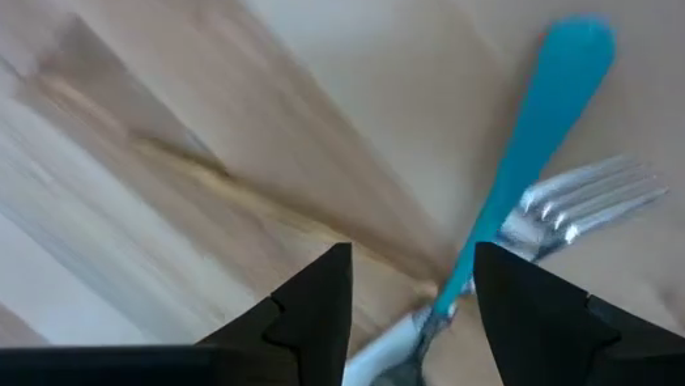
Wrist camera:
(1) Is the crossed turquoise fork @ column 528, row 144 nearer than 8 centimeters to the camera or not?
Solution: no
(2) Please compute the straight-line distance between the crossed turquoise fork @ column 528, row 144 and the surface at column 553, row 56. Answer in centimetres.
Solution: around 2.5 centimeters
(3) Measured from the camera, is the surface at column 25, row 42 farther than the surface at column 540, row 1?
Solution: yes
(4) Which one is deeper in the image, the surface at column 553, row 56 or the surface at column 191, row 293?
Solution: the surface at column 191, row 293
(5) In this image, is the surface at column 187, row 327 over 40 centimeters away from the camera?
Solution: no
